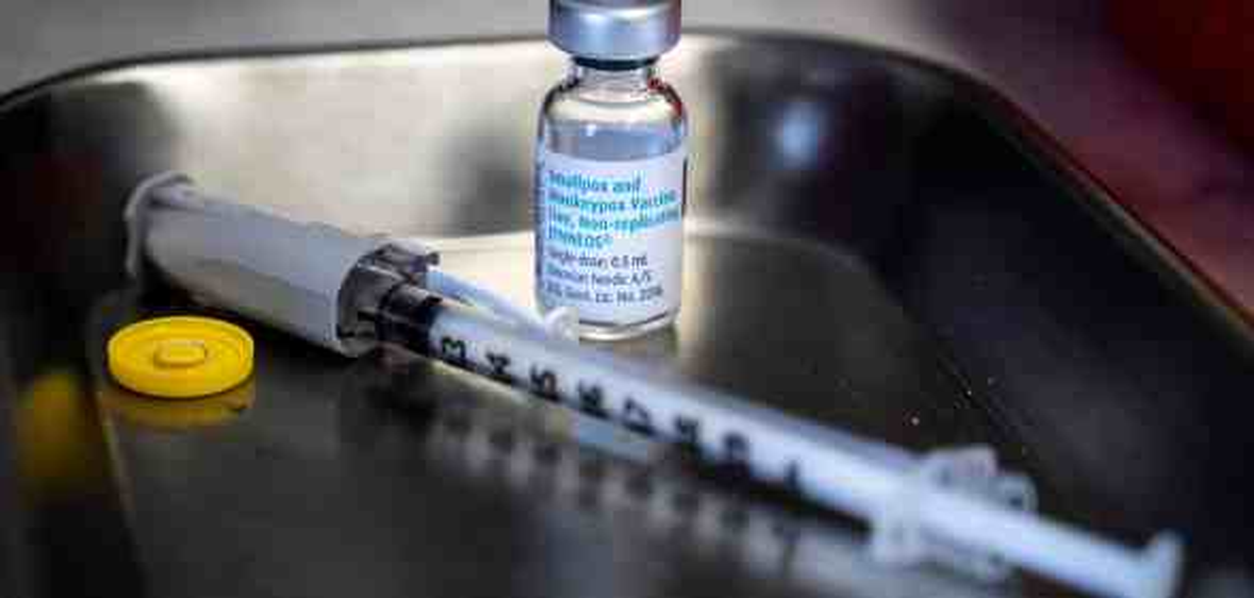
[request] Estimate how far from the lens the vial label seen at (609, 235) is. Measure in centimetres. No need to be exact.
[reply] approximately 27 cm
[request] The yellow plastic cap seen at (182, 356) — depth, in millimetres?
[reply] approximately 271 mm
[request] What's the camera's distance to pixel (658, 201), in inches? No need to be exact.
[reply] approximately 11 in
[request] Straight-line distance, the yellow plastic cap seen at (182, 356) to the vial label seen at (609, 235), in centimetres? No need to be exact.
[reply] approximately 5 cm
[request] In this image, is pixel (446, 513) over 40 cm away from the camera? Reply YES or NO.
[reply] NO
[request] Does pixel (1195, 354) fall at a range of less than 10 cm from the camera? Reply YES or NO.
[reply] NO
